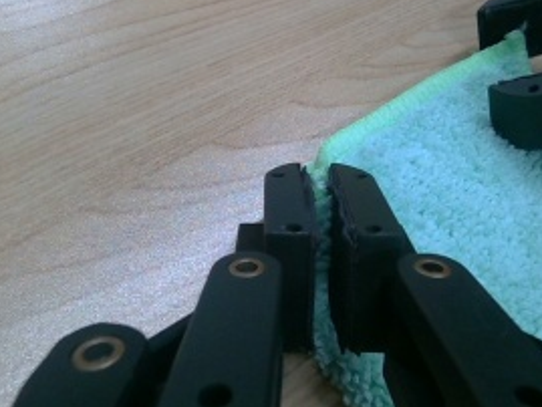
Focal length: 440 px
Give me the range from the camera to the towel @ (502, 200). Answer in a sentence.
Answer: In camera coordinates, the towel @ (502, 200) has a depth of 11.3 cm.
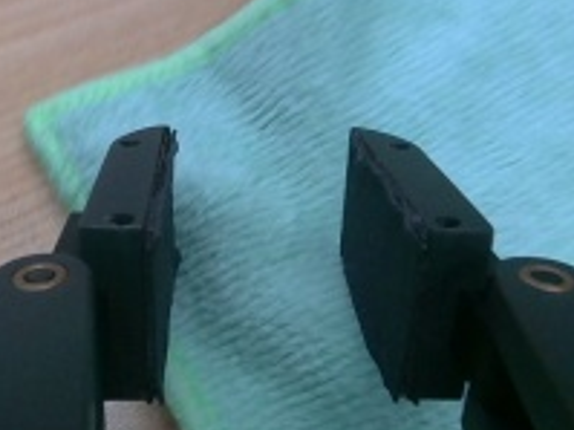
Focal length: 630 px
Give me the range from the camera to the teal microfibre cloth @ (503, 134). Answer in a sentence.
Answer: In camera coordinates, the teal microfibre cloth @ (503, 134) has a depth of 11.6 cm.
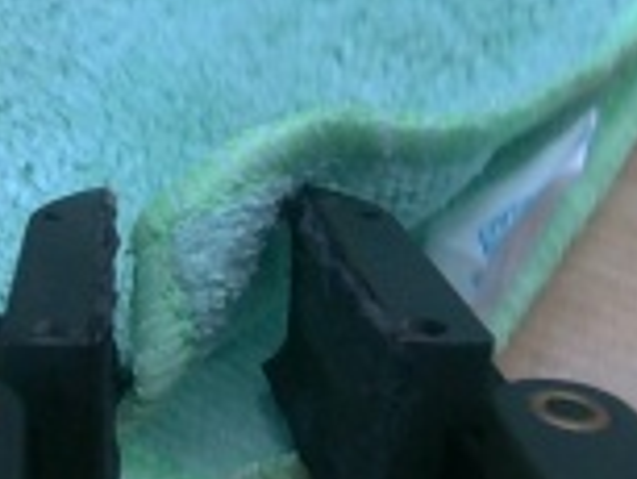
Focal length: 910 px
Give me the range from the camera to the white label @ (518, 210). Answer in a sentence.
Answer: In camera coordinates, the white label @ (518, 210) has a depth of 10.6 cm.
